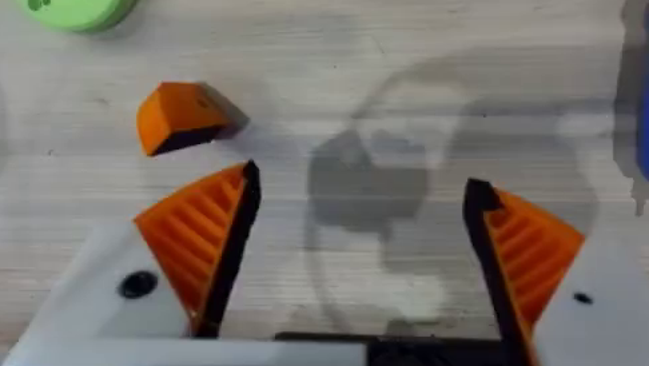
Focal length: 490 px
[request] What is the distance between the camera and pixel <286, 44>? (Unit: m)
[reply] Somewhere near 0.325 meters.
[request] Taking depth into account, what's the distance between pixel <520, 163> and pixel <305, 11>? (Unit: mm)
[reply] roughly 173 millimeters
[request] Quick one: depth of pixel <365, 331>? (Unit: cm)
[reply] 35.2 centimeters.
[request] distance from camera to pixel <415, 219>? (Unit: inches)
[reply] Estimated at 13.1 inches.
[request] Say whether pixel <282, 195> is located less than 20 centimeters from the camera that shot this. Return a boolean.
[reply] False
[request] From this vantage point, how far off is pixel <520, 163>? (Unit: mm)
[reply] About 313 millimeters.
